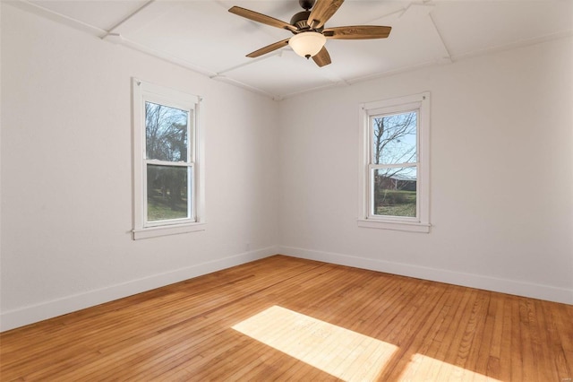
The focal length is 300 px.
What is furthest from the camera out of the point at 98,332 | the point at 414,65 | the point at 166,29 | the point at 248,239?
the point at 248,239

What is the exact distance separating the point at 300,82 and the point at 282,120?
3.18 feet

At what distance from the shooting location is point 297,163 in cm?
528

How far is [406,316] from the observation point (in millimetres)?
2867

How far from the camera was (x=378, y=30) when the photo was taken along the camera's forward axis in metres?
2.46

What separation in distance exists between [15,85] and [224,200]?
2613 millimetres

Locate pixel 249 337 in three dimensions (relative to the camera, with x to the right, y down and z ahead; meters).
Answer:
(-0.30, 1.19, 2.45)

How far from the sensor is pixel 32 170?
8.96ft

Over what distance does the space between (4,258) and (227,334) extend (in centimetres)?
201

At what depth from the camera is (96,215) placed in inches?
124

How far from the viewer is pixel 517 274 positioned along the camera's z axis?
3.42 meters

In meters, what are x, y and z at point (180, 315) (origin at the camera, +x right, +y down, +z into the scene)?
(-1.01, 1.18, 2.88)

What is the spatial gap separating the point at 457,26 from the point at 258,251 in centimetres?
402

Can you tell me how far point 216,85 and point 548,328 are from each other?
4.61 metres

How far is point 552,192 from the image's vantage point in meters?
3.24

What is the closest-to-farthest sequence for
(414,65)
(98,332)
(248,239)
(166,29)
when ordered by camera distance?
(98,332)
(166,29)
(414,65)
(248,239)

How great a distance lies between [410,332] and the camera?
8.38 ft

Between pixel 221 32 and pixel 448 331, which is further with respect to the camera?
pixel 221 32

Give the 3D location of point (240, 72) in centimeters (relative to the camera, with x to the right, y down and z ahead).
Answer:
(-63, -163, 416)

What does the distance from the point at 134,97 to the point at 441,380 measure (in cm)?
385

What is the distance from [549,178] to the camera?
10.7 feet

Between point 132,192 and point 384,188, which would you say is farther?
point 384,188
